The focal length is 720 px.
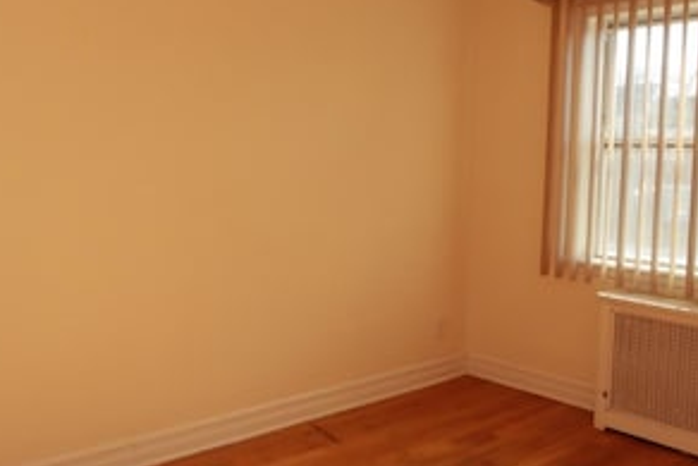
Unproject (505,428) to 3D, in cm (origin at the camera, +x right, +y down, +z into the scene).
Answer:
(74, 96, 384)

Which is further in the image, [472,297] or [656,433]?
[472,297]

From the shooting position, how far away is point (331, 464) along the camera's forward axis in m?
3.24

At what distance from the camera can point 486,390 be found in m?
4.43

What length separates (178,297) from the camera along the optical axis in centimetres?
311

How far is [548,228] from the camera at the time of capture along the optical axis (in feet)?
13.9

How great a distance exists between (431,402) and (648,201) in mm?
1515

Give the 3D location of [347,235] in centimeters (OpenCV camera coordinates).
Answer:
(-3, 1, 387)

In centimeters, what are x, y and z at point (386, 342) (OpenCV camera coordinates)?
(18, 61, 418)

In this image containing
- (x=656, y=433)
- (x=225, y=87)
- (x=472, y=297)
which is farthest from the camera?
(x=472, y=297)

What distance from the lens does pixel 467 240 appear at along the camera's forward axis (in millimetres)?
4631

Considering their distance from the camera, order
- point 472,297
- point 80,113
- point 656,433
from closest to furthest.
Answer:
point 80,113
point 656,433
point 472,297

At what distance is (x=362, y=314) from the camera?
402 centimetres

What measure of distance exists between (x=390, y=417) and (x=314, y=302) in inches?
28.5

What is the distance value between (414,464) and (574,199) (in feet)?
5.63

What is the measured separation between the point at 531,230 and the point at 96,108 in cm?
266

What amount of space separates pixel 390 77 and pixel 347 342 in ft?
4.80

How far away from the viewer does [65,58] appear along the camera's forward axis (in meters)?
2.59

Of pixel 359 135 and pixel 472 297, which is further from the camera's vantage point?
pixel 472 297

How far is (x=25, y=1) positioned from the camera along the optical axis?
8.05 ft

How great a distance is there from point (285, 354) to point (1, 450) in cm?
146

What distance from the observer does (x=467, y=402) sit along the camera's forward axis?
4.19 meters
